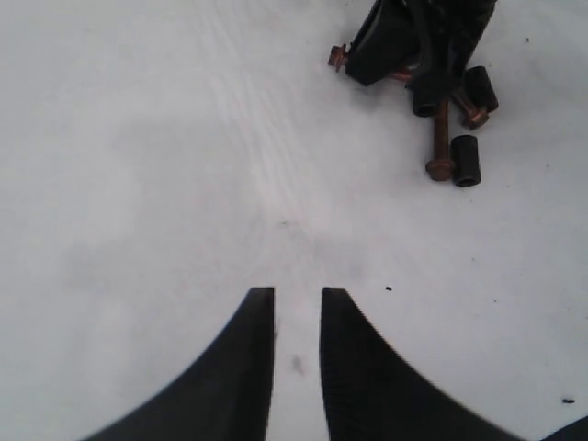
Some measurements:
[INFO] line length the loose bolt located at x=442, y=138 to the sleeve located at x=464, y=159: 23 mm
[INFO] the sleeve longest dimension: 38 mm
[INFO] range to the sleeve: 329 mm
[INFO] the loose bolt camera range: 340 mm
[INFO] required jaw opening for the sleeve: 19 mm
